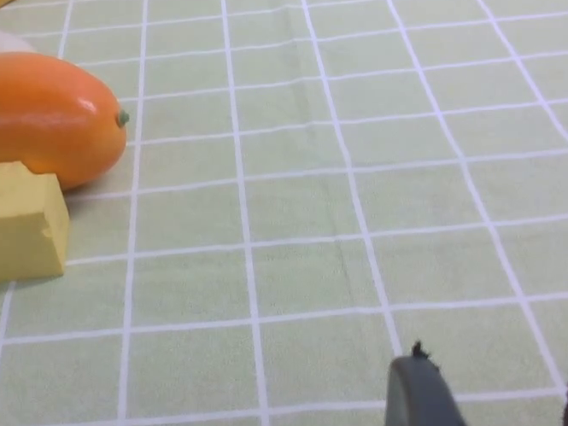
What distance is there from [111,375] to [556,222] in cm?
18.0

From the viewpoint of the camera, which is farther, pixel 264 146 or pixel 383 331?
pixel 264 146

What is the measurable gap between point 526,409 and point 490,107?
0.539 feet

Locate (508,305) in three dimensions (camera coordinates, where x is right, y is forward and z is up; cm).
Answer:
(7.8, 28.4, -3.3)

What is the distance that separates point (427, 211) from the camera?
322 mm

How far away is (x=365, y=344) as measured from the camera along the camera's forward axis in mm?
273

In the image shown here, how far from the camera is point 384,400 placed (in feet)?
0.839

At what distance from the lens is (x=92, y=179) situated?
12.91 inches

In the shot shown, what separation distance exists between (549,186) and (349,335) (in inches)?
4.47

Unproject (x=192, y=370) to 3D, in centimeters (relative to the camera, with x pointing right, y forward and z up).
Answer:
(-3.1, 26.5, -5.5)

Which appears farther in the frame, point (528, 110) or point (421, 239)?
point (528, 110)

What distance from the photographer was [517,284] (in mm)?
292

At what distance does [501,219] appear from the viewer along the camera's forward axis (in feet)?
1.040

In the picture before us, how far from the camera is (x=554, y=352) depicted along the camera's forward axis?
0.269 metres

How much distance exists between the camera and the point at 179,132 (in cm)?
37.0

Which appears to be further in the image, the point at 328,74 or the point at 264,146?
the point at 328,74

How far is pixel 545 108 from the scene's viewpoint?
37.0 centimetres

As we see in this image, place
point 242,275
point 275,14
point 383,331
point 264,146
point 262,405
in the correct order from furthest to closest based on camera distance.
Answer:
point 275,14, point 264,146, point 242,275, point 383,331, point 262,405

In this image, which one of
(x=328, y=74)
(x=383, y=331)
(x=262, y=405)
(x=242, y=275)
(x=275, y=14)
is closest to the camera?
(x=262, y=405)

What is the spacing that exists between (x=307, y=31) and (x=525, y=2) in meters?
0.119

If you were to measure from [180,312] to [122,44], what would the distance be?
20.5 cm

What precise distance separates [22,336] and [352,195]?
146 millimetres

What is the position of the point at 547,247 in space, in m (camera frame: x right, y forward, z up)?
(0.098, 0.305, -0.013)
